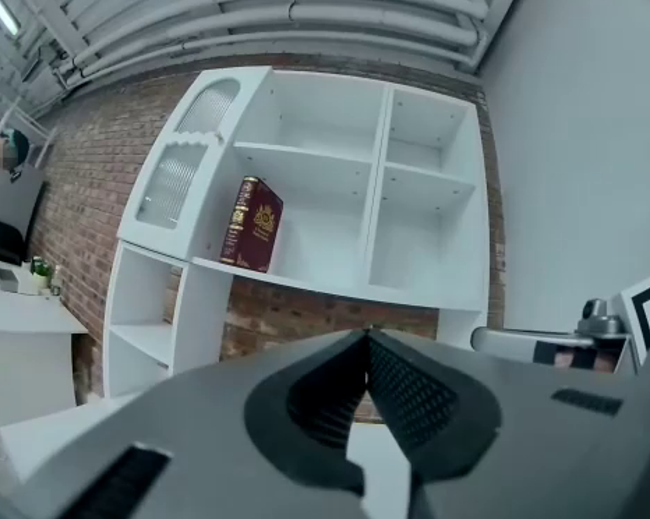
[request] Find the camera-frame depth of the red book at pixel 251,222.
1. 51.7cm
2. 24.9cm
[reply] 1
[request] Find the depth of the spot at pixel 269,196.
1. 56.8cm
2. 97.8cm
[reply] 1
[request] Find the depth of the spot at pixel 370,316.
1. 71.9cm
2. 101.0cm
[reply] 1
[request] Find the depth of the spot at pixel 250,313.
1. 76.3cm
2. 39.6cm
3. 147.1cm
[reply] 1
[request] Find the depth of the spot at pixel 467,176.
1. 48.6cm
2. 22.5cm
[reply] 1
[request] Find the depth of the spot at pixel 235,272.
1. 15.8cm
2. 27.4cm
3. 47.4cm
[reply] 3
